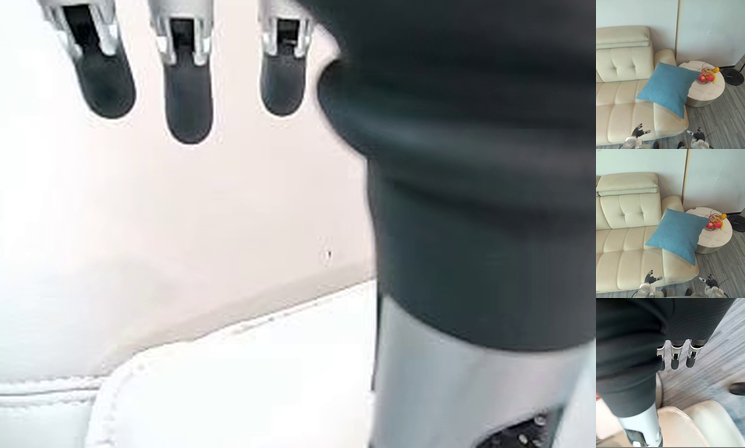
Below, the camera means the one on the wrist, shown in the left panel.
### I need to know which is nearer the camera, the point at (289, 252) or the point at (552, 433).
point at (552, 433)

### Work out how far the point at (72, 374) is from the camera's viewpoint. [metres] Number only.
0.218

### How much distance separates the camera from the point at (437, 206) in metres? Number only.
0.059

### How far does the camera sit from the point at (269, 50) in metres? Number only.
0.157

### Find the depth of the point at (187, 402). [metres] Number only.
0.200

### Could you estimate how far the point at (364, 391) is from the camera in metres? Number only.
0.206

